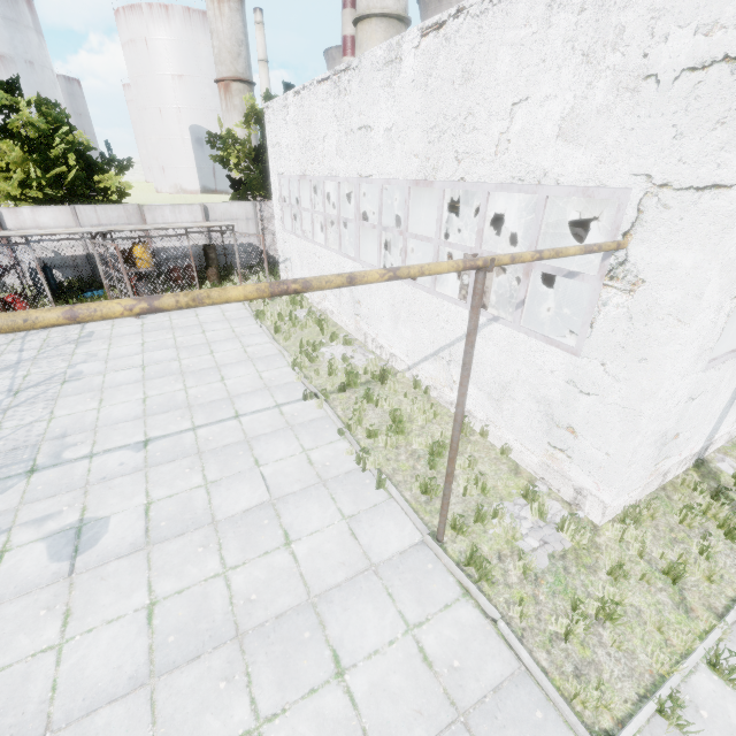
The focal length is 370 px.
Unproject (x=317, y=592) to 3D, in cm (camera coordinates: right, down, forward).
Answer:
(-72, 323, 529)

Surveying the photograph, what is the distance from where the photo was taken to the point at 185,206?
64.8 feet

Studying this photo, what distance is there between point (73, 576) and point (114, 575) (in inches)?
23.6

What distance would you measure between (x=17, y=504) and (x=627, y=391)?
1043 cm

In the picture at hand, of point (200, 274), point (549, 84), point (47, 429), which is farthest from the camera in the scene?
point (200, 274)

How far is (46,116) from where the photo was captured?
18.2 m

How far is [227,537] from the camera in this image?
6.07 metres

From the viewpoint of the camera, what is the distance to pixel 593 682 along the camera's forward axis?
173 inches

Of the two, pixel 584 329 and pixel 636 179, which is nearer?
pixel 636 179

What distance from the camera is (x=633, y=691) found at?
4.32 meters

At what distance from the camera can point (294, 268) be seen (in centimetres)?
1791

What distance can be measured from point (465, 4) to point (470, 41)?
24.4 inches

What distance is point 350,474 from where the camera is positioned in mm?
7371

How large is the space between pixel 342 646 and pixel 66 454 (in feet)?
23.0

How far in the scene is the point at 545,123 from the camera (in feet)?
18.5

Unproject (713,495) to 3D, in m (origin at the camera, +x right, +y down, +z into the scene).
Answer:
(6.40, 2.35, 6.81)

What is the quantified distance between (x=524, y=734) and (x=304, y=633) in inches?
107

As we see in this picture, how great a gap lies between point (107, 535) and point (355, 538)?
4.08m

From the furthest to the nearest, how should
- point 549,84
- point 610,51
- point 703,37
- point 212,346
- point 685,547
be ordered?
1. point 212,346
2. point 685,547
3. point 549,84
4. point 610,51
5. point 703,37

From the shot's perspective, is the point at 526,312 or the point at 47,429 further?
the point at 47,429

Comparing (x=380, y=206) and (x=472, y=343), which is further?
(x=380, y=206)

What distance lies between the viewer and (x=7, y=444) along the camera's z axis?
26.4 feet

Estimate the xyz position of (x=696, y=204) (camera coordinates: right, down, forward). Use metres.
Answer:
(3.84, -1.92, 4.31)
